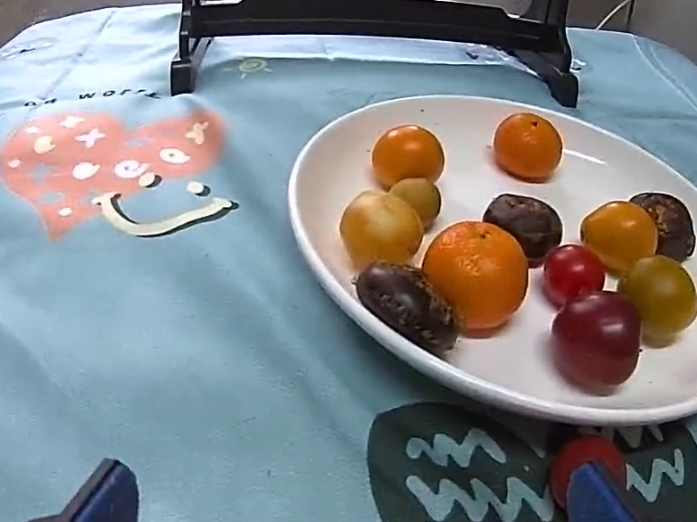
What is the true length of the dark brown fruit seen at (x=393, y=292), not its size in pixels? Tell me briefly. My estimate is 0.041 m.
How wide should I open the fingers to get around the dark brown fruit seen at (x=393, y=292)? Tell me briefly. Around 0.021 m across.
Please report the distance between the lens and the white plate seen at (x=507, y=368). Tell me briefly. About 0.221 m from the camera.
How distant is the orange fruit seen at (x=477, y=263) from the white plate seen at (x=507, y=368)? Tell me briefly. Approximately 0.045 m.
